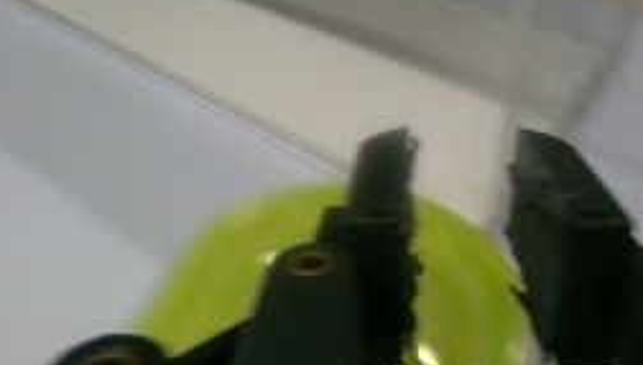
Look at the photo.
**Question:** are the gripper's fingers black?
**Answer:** yes, they're black

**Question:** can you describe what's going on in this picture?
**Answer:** two dark gripper fingers reach over a shiny lime green round object on a pale surface. behind it there's a whitish strip and something see-through or greyish near the top. the whole shot is pretty blurry.

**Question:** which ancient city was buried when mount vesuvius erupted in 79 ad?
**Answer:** pompeii was buried by the eruption, along with nearby herculaneum.

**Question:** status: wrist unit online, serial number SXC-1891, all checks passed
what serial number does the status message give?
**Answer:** SXC-1891

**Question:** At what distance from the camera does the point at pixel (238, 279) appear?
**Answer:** About 0.240 meters.

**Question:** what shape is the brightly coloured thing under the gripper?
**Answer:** it looks round, with a curved edge.

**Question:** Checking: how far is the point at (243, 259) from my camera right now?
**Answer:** About 0.247 meters.

